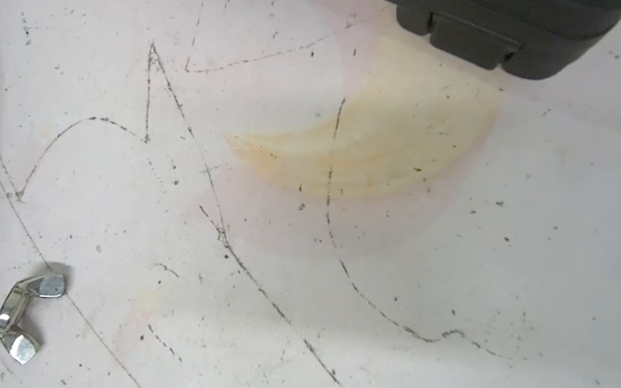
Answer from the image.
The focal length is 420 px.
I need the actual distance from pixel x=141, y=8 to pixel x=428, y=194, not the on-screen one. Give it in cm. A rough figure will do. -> 17
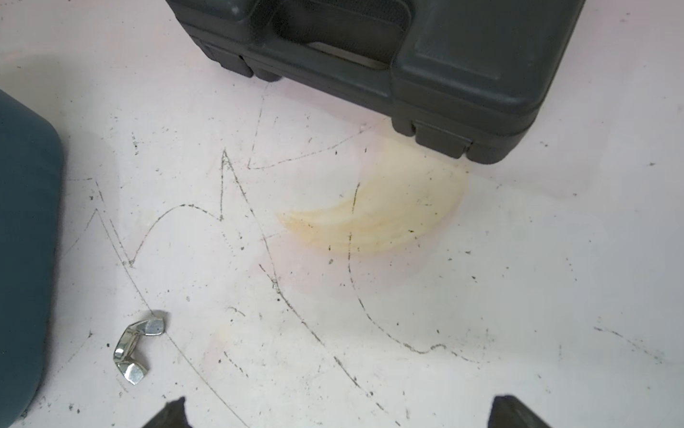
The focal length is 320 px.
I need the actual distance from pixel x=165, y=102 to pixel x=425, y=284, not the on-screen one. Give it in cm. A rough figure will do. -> 24
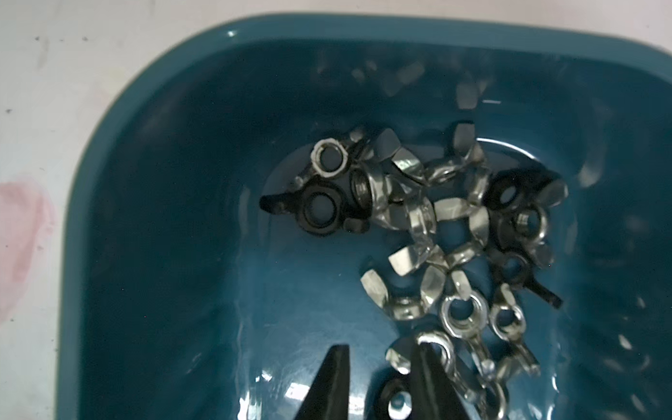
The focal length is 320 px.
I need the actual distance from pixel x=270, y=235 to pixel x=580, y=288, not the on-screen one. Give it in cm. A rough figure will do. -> 13
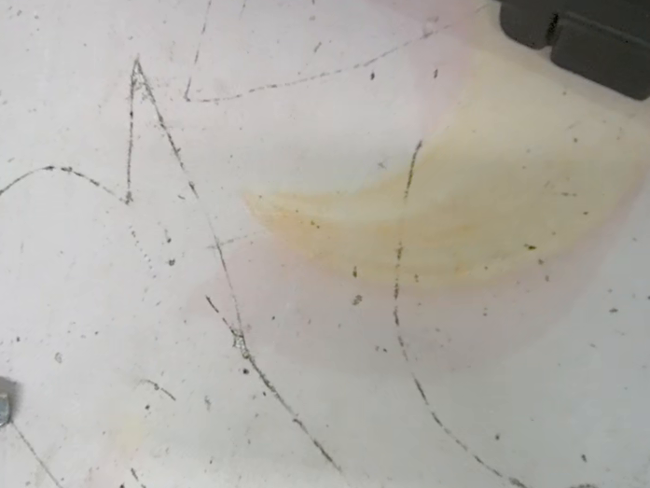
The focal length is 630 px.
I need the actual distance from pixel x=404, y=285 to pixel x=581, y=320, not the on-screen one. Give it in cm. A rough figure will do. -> 5
